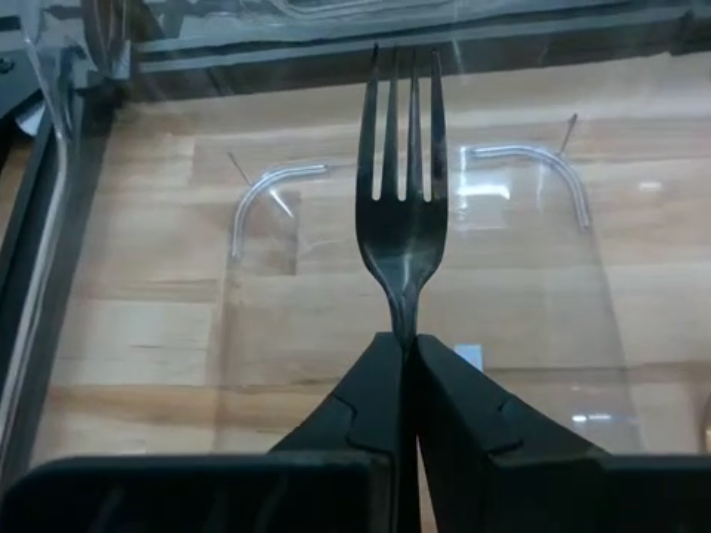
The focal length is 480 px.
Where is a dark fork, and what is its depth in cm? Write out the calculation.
Position in the image: (399, 224)
Edges: (356, 200), (446, 200)
Apparent size = 446 - 356 = 90 px
True size ≈ 2.2 cm
Depth = focal length · true size / apparent size = 480 · 2.2 / 90 = 11.7 cm
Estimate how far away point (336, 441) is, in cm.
6.0
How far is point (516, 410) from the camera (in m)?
0.069
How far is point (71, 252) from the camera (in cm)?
21.0
